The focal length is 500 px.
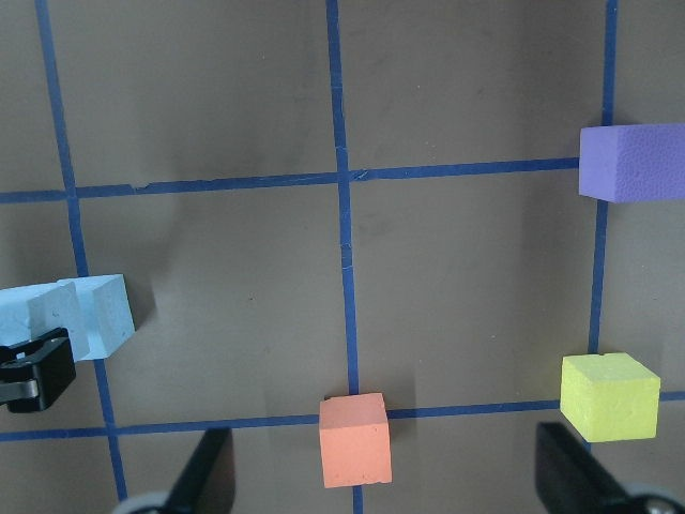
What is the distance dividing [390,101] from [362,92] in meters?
0.03

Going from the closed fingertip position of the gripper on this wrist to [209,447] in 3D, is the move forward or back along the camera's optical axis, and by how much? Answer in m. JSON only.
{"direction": "back", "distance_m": 0.028}

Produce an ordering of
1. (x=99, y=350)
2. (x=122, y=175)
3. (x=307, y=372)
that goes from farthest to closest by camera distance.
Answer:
(x=307, y=372), (x=122, y=175), (x=99, y=350)

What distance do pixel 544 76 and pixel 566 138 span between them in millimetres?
58

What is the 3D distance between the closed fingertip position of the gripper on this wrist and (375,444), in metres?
0.30

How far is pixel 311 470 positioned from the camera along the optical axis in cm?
51.1

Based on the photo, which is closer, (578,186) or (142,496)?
(578,186)

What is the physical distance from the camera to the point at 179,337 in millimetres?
478

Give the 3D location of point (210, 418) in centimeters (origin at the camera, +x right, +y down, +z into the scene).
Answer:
(-13.4, 16.1, 49.7)

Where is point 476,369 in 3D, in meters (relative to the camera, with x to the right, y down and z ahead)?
(0.130, 0.111, 0.491)

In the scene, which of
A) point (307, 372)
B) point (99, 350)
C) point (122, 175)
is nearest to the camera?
point (99, 350)

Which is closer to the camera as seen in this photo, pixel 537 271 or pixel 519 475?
pixel 537 271

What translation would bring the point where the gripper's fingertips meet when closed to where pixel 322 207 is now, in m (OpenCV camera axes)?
(-0.032, -0.103, 0.293)

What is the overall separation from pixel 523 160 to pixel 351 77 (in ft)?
0.56

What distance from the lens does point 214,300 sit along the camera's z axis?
47.1 cm

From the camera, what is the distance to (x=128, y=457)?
1.656ft

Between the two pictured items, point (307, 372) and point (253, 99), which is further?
point (307, 372)

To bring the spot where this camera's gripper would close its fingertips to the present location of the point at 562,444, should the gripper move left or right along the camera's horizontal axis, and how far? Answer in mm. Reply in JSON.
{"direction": "right", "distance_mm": 45}

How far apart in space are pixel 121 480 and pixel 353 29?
49.3cm

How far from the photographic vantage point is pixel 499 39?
1.395 feet

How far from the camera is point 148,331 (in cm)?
47.7

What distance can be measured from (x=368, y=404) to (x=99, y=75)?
0.38 m

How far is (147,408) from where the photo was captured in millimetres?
494

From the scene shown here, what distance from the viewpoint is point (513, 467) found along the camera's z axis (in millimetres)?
515

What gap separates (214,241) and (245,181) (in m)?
0.06

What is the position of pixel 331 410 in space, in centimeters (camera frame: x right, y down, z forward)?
(-1.3, 14.4, 46.7)

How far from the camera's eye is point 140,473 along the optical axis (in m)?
0.51
